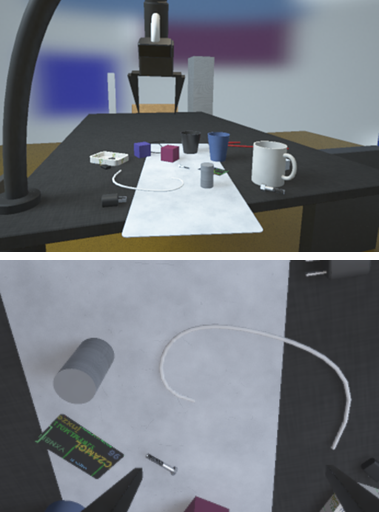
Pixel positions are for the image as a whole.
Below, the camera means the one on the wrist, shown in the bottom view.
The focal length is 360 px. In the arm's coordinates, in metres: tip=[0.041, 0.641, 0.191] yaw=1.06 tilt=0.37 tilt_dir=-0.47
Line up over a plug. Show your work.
Plug: pixel (344, 261)
Going straight down, the gripper lands at: (225, 311)
Offset right in the picture ≈ 0.099 m
Offset up in the picture ≈ 0.049 m
Picture right, in the arm's axes = (cos(yaw), sin(yaw)) = (cos(1.06), sin(1.06)) = (0.489, 0.872)
Picture up, in the arm's axes = (-sin(yaw), cos(yaw)) = (-0.872, 0.489)
Move = offset right · picture right + offset up · picture up = 0.099 · (0.489, 0.872) + 0.049 · (-0.872, 0.489) = (0.006, 0.110) m
Goal = tip + move = (0.041, 0.641) + (0.006, 0.110) = (0.047, 0.751) m
Length of the move = √(0.006² + 0.110²) = 0.110 m
Lined up before the move (within 0.02 m)? 0.110 ≥ 0.02, so no
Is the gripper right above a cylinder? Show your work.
Cylinder: pixel (83, 371)
Going straight down, the gripper lands at: (225, 311)
Offset right in the picture ≈ -0.118 m
Offset up in the picture ≈ -0.027 m
Picture right, in the arm's axes = (cos(yaw), sin(yaw)) = (cos(1.06), sin(1.06)) = (0.489, 0.872)
Picture up, in the arm's axes = (-sin(yaw), cos(yaw)) = (-0.872, 0.489)
Move = offset right · picture right + offset up · picture up = -0.118 · (0.489, 0.872) + (-0.027) · (-0.872, 0.489) = (-0.034, -0.116) m
Goal = tip + move = (0.041, 0.641) + (-0.034, -0.116) = (0.007, 0.525) m
Length of the move = √((-0.034)² + (-0.116)²) = 0.121 m
Lined up (within 0.02 m)? 0.121 ≥ 0.02, so no
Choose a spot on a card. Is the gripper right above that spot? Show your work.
Card: pixel (79, 446)
Going straight down, the gripper lands at: (225, 311)
Offset right in the picture ≈ -0.169 m
Offset up in the picture ≈ -0.158 m
Picture right, in the arm's axes = (cos(yaw), sin(yaw)) = (cos(1.06), sin(1.06)) = (0.489, 0.872)
Picture up, in the arm's axes = (-sin(yaw), cos(yaw)) = (-0.872, 0.489)
Move = offset right · picture right + offset up · picture up = -0.169 · (0.489, 0.872) + (-0.158) · (-0.872, 0.489) = (0.055, -0.225) m
Goal = tip + move = (0.041, 0.641) + (0.055, -0.225) = (0.096, 0.416) m
Length of the move = √(0.055² + (-0.225)²) = 0.232 m
Lined up (within 0.02 m)? 0.232 ≥ 0.02, so no
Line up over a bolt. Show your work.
Bolt: pixel (162, 464)
Going straight down, the gripper lands at: (225, 311)
Offset right in the picture ≈ -0.076 m
Offset up in the picture ≈ -0.183 m
Picture right, in the arm's axes = (cos(yaw), sin(yaw)) = (cos(1.06), sin(1.06)) = (0.489, 0.872)
Picture up, in the arm's axes = (-sin(yaw), cos(yaw)) = (-0.872, 0.489)
Move = offset right · picture right + offset up · picture up = -0.076 · (0.489, 0.872) + (-0.183) · (-0.872, 0.489) = (0.122, -0.156) m
Goal = tip + move = (0.041, 0.641) + (0.122, -0.156) = (0.163, 0.485) m
Length of the move = √(0.122² + (-0.156)²) = 0.198 m
Lined up before the move (within 0.02 m)? 0.198 ≥ 0.02, so no
